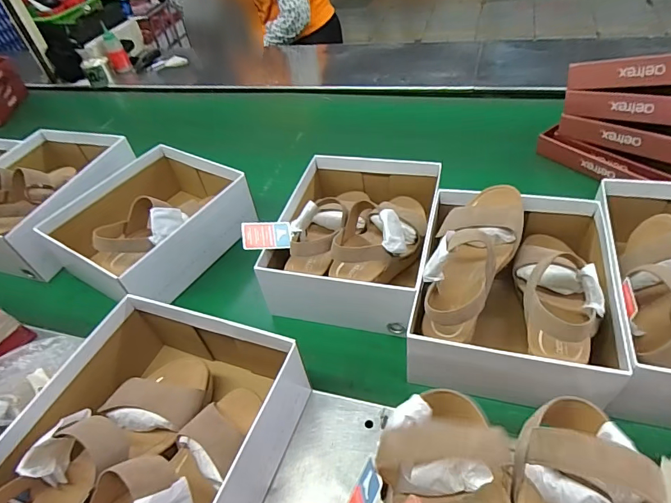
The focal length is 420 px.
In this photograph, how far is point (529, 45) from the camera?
1.168m

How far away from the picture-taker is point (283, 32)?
1449 mm

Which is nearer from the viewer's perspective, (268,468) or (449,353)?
(268,468)

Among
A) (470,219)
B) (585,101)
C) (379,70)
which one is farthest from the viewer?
(379,70)

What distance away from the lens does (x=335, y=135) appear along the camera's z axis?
3.378ft

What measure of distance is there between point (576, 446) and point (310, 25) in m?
1.581

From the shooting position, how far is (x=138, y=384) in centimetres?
47.2

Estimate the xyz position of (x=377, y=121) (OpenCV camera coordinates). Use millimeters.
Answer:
(104, -322, 1058)

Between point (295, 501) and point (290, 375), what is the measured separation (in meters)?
0.134

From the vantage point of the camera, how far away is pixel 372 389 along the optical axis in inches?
20.33

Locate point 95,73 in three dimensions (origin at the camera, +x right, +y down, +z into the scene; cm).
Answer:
(-72.6, -53.8, 130.5)

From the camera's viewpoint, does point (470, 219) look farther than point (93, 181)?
No

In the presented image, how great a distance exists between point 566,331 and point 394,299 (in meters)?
0.206

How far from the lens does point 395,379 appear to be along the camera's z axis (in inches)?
20.62

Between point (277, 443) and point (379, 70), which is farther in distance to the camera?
point (379, 70)

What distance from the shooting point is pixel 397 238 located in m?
0.559

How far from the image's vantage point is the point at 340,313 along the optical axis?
1.789 ft

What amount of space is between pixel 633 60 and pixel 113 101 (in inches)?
55.76

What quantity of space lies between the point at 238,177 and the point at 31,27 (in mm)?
1096

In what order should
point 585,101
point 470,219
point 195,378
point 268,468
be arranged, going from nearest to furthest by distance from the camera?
point 268,468 < point 195,378 < point 470,219 < point 585,101

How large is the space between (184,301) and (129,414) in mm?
228

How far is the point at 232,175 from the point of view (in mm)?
707

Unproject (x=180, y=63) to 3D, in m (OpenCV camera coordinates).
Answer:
(-0.511, -0.620, 1.421)
